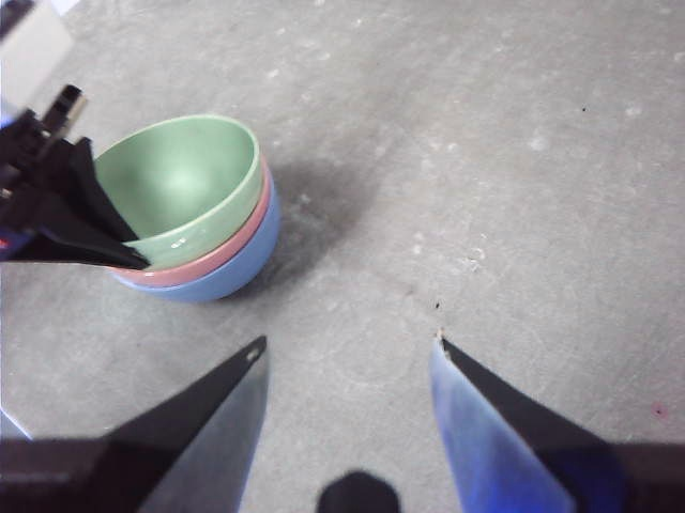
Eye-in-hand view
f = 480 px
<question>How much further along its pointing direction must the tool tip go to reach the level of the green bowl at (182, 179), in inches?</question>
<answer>12.0 in</answer>
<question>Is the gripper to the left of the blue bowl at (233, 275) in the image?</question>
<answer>No</answer>
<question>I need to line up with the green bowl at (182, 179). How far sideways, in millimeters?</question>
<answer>Left: 147 mm</answer>
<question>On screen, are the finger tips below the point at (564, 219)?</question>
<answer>Yes</answer>
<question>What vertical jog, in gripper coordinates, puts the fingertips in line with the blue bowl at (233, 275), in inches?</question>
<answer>Down: 2.8 in</answer>
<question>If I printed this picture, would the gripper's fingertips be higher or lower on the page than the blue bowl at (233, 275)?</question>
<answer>Lower</answer>
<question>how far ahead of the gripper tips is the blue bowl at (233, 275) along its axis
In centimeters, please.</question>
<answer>21.3 cm</answer>
